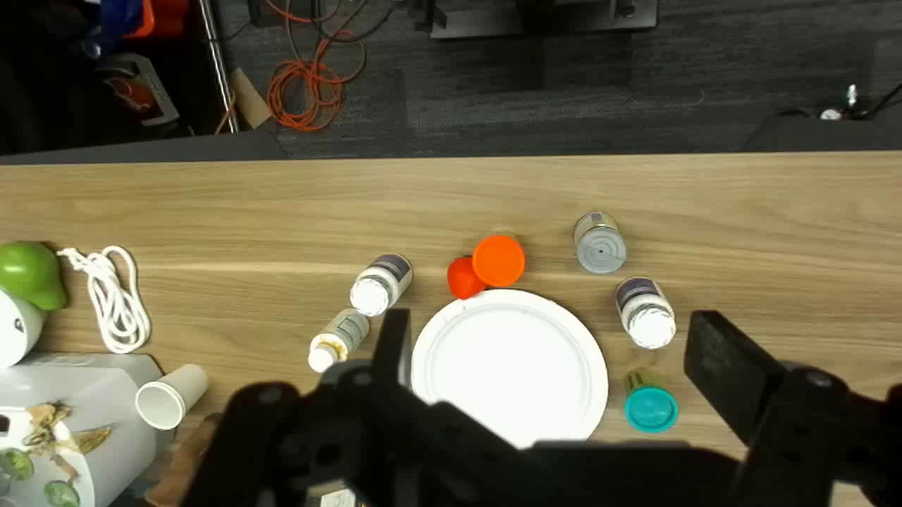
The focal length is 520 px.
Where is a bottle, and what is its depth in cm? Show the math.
Pixel: (380, 286)
Endpoints: (365, 268), (397, 300)
Apparent span = √((397 - 365)² + (300 - 268)²) = 45 px
True span ≈ 4.6 cm
Depth = focal length · true span / apparent span = 520 · 4.6 / 45 = 53.2 cm
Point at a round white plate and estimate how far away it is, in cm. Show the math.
Pixel: (509, 361)
Endpoints: (428, 321), (604, 408)
Apparent span = √((604 - 428)² + (408 - 321)²) = 196 px
True span ≈ 21.6 cm
Depth = focal length · true span / apparent span = 520 · 21.6 / 196 = 57.3 cm
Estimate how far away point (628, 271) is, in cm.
53.9
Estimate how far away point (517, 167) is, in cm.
53.0
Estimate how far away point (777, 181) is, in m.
0.488
